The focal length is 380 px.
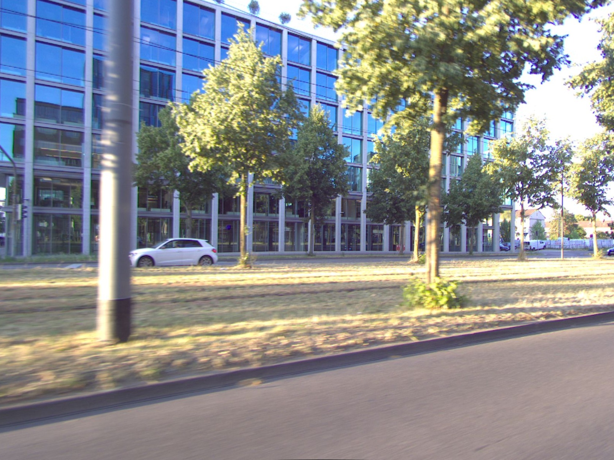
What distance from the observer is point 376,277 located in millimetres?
12274

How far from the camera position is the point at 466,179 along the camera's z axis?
40.9 m

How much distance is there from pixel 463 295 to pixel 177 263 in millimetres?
12727

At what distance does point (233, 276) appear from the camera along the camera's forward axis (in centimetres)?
1198

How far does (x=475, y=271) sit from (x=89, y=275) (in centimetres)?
1358

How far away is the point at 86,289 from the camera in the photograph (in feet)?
29.1

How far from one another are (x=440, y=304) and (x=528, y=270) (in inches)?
430

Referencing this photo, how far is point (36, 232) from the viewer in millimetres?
35695

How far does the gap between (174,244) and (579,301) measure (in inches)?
607

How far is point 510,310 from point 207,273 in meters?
9.16

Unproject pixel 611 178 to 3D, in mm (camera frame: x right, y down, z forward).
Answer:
(25591, -4211, 30597)

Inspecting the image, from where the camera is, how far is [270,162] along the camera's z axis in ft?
54.3

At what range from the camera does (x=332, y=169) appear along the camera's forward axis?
31.3 m

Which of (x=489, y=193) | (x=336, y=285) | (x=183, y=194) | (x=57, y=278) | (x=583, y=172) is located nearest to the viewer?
(x=336, y=285)

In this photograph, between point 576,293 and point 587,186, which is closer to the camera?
point 576,293

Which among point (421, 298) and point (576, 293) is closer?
point (421, 298)

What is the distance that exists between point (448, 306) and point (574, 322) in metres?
2.26

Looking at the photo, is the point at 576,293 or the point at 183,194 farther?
the point at 183,194

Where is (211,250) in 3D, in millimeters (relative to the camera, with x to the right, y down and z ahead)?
(-4502, 941, 18099)

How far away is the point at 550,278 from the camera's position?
12.6 metres

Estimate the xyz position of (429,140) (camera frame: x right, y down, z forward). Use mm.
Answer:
(2339, -1635, 7115)

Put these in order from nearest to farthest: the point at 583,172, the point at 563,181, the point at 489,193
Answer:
the point at 583,172, the point at 563,181, the point at 489,193

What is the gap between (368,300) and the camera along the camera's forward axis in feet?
25.9
